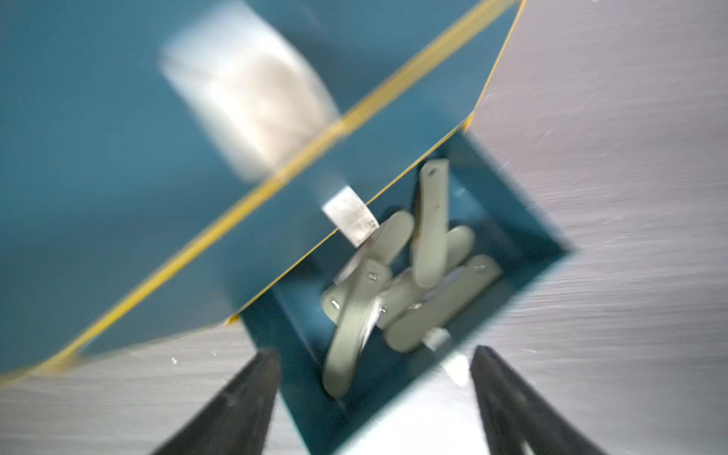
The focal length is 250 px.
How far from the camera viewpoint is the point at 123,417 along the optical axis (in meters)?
0.212

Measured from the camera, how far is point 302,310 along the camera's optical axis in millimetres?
212

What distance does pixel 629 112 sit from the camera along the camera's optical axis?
0.231 metres

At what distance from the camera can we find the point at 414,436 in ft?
0.624

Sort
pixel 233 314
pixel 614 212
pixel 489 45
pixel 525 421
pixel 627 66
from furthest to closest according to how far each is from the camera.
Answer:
pixel 627 66, pixel 614 212, pixel 233 314, pixel 489 45, pixel 525 421

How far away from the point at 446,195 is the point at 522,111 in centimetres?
11.9

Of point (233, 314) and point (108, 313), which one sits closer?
point (108, 313)

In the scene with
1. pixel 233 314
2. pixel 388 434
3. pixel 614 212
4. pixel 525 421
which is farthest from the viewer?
pixel 614 212

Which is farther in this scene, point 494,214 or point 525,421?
point 494,214

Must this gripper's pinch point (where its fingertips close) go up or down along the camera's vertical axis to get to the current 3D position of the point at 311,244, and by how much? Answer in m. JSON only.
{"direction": "up", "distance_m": 0.038}

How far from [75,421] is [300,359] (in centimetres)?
20.8

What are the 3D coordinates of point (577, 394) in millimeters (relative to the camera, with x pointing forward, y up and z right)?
(187, -121, 152)

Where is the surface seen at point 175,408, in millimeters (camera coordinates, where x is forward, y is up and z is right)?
(210, -146, -161)

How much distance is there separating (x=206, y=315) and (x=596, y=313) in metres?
0.266

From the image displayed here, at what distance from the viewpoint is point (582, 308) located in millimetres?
199

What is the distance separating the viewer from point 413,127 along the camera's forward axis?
109 millimetres

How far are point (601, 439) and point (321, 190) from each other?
254 mm

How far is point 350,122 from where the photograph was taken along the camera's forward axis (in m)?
0.075

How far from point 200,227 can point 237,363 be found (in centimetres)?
18.9

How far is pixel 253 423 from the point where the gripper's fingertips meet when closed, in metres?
0.041

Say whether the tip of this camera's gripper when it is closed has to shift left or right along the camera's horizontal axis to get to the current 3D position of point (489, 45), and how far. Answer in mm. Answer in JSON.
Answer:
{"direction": "right", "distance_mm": 42}

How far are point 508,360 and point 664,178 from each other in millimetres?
197

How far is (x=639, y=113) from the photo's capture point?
230 mm

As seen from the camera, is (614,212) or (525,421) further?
(614,212)

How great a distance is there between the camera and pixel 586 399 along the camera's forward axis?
0.186 m

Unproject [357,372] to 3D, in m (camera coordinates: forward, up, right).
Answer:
(0.198, -0.112, -0.010)

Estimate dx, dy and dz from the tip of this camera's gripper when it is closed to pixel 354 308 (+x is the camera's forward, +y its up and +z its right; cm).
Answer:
(10.1, -1.4, -1.2)
